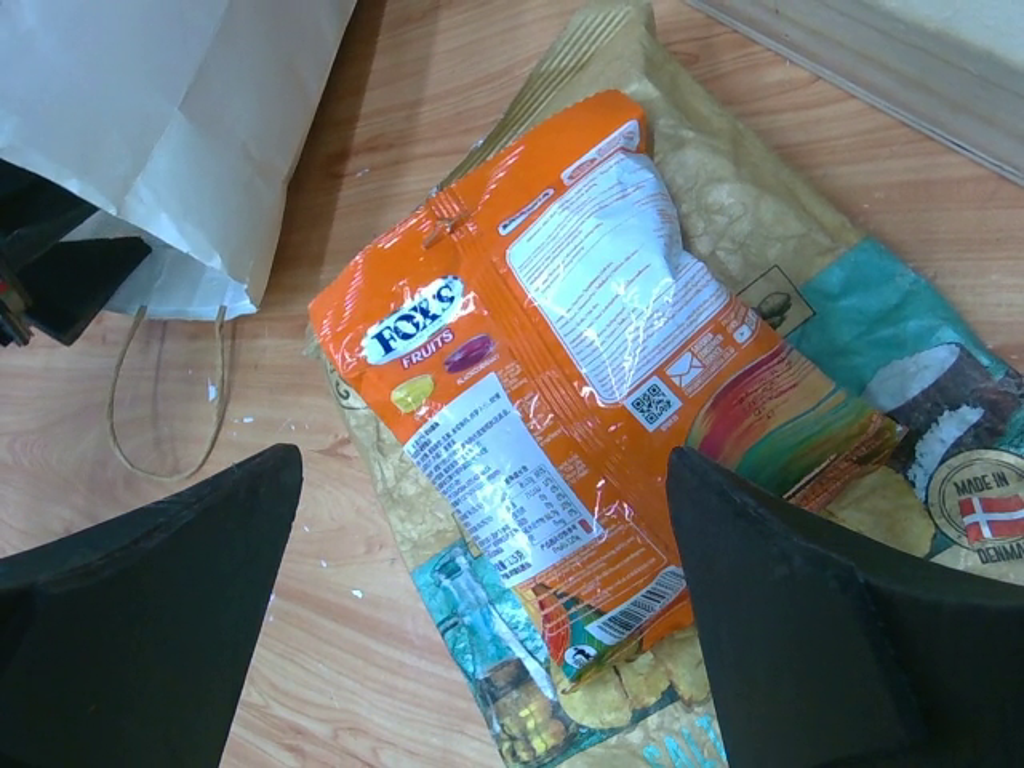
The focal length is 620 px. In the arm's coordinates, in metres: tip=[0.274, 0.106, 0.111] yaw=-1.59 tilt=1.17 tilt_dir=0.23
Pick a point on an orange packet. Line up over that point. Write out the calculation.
Orange packet: pixel (535, 335)
Spot straight below the gripper: (555, 475)
Error right in the image ≈ -0.003 m
Error up in the image ≈ 0.042 m
Image right, in the arm's axes = (cos(yaw), sin(yaw)) = (cos(-1.59), sin(-1.59)) = (-0.019, -1.000)
Image up, in the arm's axes = (-sin(yaw), cos(yaw)) = (1.000, -0.019)
Move = error right · image right + error up · image up = -0.003 · (-0.019, -1.000) + 0.042 · (1.000, -0.019) = (0.042, 0.002) m
New position = tip + move = (0.274, 0.106) + (0.042, 0.002) = (0.316, 0.108) m
Distance to move = √(0.042² + 0.002²) = 0.042 m
Lined up to begin with (within 0.02 m)? 0.042 ≥ 0.02, so no
